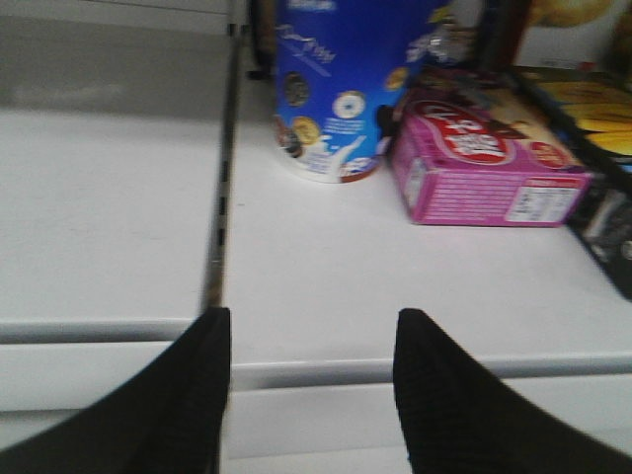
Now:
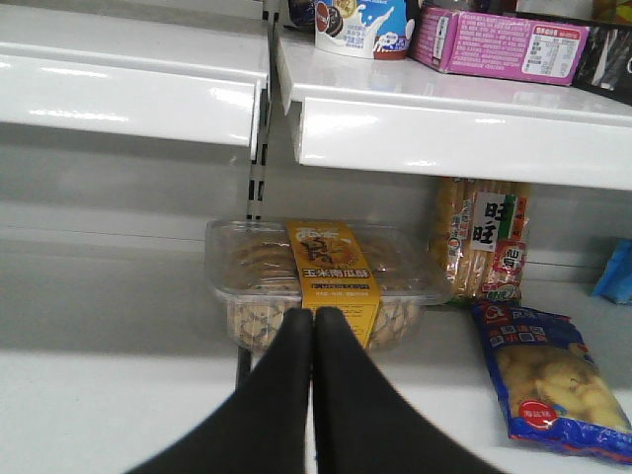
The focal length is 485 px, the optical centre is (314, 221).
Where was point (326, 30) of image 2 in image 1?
[285, 148]
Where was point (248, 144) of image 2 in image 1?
hidden
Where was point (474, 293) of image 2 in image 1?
hidden
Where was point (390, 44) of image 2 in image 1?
[360, 167]
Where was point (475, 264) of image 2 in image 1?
hidden
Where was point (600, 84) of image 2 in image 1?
[593, 245]
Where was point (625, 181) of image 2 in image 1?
[602, 424]
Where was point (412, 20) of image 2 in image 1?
[387, 137]
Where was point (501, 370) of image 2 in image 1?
hidden
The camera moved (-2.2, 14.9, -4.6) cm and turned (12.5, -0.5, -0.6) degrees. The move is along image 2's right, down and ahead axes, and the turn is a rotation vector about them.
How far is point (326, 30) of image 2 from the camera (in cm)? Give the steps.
Match in image 1: (285, 148)
Lens distortion: small
With the camera's turn undone = (285, 148) rotated by (-12.5, 0.5, 0.6) degrees = (290, 254)
Shift in y = 254 - 30 = 224 px
Pixels from centre = 254 - 221 = 33 px
Depth = (focal length * move down - pixels from centre * move ahead) / shift = (485 * 14.9 - 33 * (-4.6)) / 224 = (7226.5 - (-151.8)) / 224 = 7378.3 / 224 = 32.9 cm
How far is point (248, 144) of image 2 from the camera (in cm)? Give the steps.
Match in image 1: hidden, so can't triangulate
Estimated depth: about 22.6 cm
